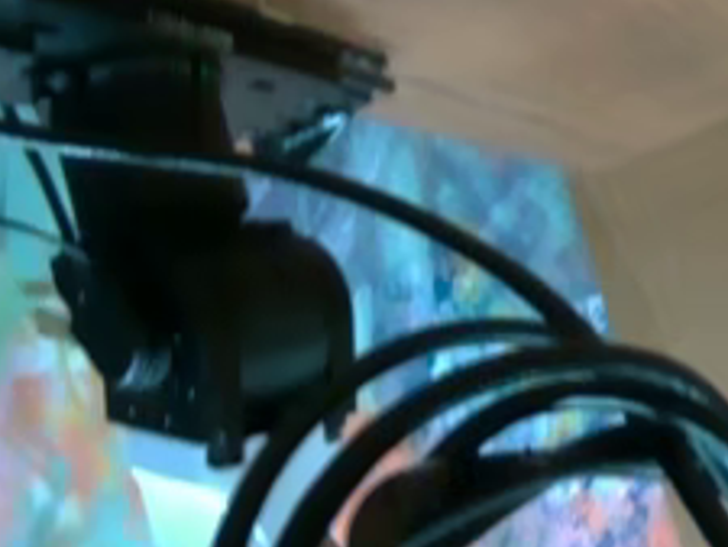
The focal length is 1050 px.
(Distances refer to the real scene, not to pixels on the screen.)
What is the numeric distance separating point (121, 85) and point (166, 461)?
0.135 m

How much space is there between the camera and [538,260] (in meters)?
0.942

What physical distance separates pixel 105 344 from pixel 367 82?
0.683 feet

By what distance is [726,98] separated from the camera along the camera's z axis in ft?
2.529

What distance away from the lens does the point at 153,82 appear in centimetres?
41.0

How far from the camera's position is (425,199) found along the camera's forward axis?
3.330 feet

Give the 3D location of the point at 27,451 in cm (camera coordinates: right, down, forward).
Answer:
(-38.4, 21.2, 132.6)

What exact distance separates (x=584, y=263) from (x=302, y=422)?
57.9 centimetres

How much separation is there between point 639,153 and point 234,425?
1.955ft

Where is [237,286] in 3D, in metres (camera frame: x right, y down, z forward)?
(-0.041, 0.005, 0.377)

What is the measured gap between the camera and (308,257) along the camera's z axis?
0.400 metres

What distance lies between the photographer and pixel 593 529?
926 mm

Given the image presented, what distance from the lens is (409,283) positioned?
1024mm

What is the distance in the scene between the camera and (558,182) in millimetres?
929

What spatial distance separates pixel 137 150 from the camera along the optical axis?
395 mm

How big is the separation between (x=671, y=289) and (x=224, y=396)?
58.8 centimetres

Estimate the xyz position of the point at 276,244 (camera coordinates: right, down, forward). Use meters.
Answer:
(-0.030, -0.010, 0.400)
